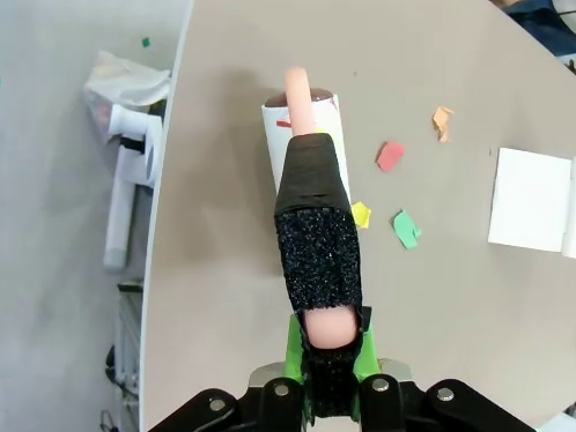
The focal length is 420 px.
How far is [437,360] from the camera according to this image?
0.39 meters

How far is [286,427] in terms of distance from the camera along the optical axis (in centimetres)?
8.6

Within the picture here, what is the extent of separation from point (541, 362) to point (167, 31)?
3.732ft

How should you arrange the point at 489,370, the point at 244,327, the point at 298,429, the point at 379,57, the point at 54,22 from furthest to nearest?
1. the point at 54,22
2. the point at 489,370
3. the point at 379,57
4. the point at 244,327
5. the point at 298,429

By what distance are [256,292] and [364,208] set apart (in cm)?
10.7

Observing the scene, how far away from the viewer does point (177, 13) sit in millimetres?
1039

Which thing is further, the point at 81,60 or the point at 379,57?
the point at 81,60

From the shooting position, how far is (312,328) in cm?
10.5

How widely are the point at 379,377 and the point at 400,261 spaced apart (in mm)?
256

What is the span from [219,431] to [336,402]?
0.125 ft

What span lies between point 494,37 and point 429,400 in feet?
1.42

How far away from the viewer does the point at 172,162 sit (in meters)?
0.25

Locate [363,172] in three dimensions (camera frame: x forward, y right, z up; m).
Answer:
(0.318, 0.058, 0.033)

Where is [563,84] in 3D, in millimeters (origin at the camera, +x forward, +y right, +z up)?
(492, 397, 187)

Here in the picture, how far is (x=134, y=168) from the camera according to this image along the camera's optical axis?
101.3 centimetres

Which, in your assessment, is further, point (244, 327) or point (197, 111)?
point (244, 327)

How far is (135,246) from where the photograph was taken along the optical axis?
41.90 inches

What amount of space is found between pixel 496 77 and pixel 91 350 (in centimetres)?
111.4

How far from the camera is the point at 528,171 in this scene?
15.53 inches

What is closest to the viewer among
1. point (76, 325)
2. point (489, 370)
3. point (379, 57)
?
point (379, 57)

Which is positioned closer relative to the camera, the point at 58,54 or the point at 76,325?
the point at 58,54

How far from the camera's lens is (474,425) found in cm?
8.1

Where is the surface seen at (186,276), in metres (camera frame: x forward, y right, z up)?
(0.259, -0.064, -0.039)
